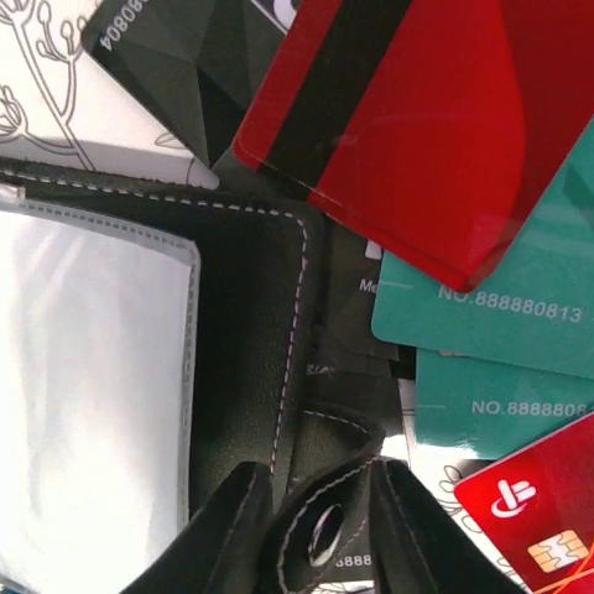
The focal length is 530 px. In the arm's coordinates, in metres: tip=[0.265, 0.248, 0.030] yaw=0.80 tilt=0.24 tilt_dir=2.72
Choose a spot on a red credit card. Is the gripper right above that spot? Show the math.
Red credit card: at (426, 104)
Spot straight below the gripper: (337, 438)
Error right in the image ≈ 0.017 m
Error up in the image ≈ 0.067 m
Image right, in the arm's axes = (cos(yaw), sin(yaw)) = (cos(0.80), sin(0.80)) = (0.697, 0.717)
Image up, in the arm's axes = (-sin(yaw), cos(yaw)) = (-0.717, 0.697)
Move = error right × image right + error up × image up = 0.017 × (0.697, 0.717) + 0.067 × (-0.717, 0.697) = (-0.036, 0.059) m
Target = tip + move = (0.265, 0.248) + (-0.036, 0.059) = (0.229, 0.307) m
Distance to move = √((-0.036)² + 0.059²) = 0.069 m
Lined up (within 0.02 m)? 0.069 ≥ 0.02, so no
